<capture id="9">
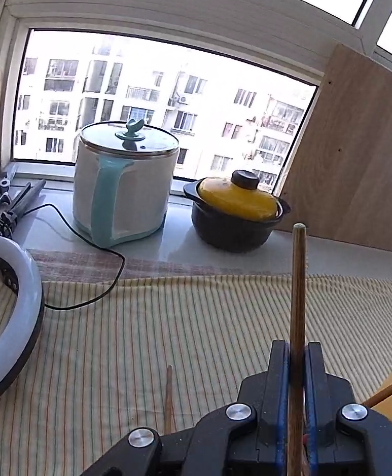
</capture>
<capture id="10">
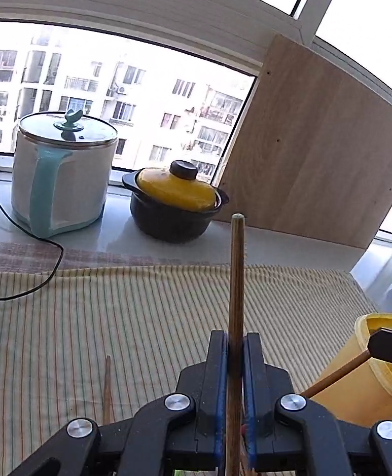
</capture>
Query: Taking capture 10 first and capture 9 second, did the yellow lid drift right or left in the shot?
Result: right
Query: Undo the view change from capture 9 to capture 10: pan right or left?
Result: left
